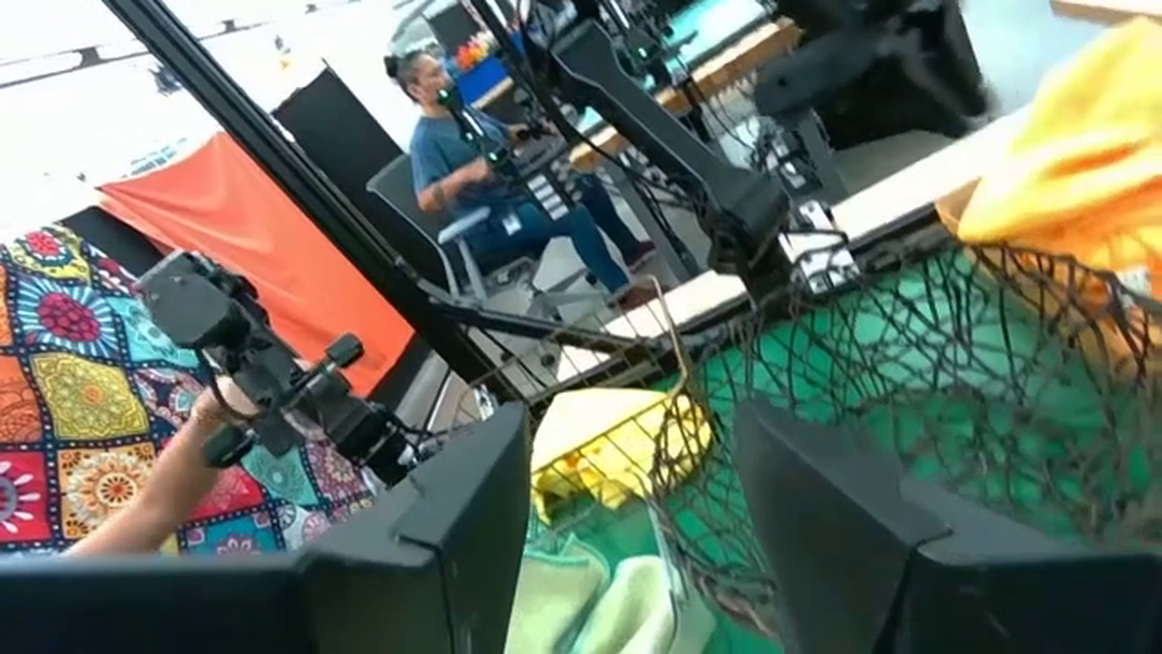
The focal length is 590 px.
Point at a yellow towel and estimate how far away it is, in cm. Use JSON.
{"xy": [587, 435], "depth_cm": 58.2}
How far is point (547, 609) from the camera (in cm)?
42.4
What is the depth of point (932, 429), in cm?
44.9
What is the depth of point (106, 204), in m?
2.563
